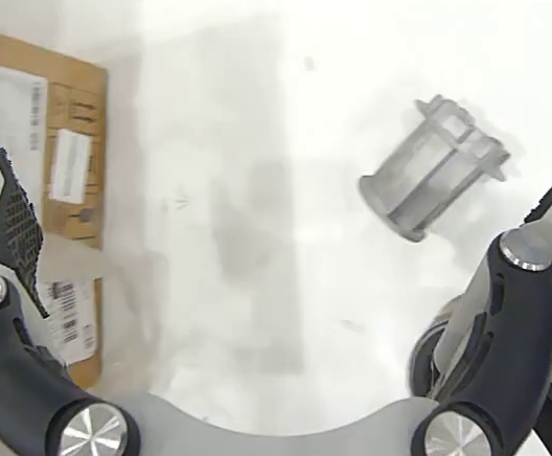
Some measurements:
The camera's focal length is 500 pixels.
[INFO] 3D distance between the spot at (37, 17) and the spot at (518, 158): 416 mm.
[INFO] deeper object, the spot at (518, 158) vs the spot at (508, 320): The spot at (518, 158).
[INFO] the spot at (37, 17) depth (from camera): 429 mm.
